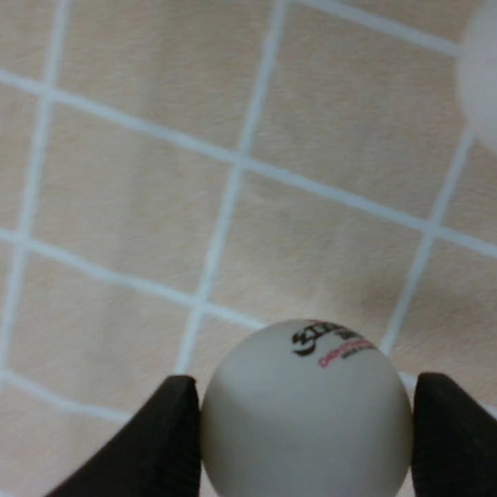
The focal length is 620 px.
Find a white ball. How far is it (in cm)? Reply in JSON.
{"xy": [305, 430], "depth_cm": 9.8}
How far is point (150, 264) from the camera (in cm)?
15.8
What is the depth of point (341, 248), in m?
0.15
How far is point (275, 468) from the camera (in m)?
0.10
